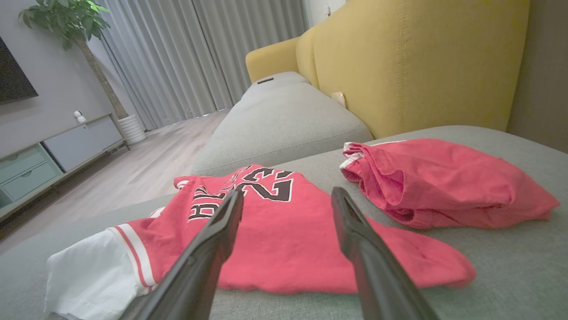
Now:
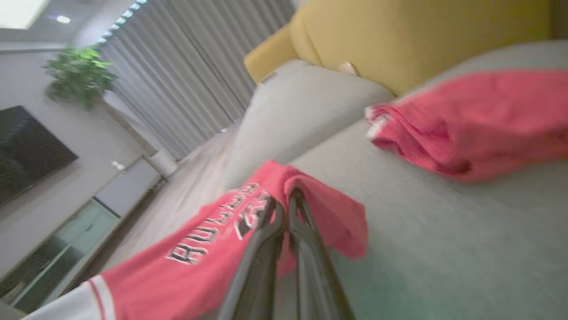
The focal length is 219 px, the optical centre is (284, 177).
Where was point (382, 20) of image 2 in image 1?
[380, 68]
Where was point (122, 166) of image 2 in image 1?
[84, 119]
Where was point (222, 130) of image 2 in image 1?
[204, 115]
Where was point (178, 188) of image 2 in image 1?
[139, 159]
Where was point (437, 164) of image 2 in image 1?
[388, 207]
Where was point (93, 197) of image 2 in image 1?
[41, 142]
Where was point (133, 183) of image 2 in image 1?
[90, 140]
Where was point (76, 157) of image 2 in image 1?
[34, 94]
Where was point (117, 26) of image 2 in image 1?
out of view
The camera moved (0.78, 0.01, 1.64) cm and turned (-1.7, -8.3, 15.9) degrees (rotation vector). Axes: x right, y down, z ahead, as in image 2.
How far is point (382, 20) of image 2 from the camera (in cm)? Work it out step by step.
Same point in image 1: (380, 68)
Lens distortion: small
With the camera's turn undone = (380, 68) rotated by (1.7, 8.3, -15.9) degrees = (384, 23)
Shift in y = 23 − 20 = 3 px, too small to triangulate
Depth by eye ≈ 47.0 cm
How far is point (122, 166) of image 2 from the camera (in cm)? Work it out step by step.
Same point in image 1: (84, 119)
Lens distortion: too large to triangulate
Depth by eye ≈ 292.4 cm
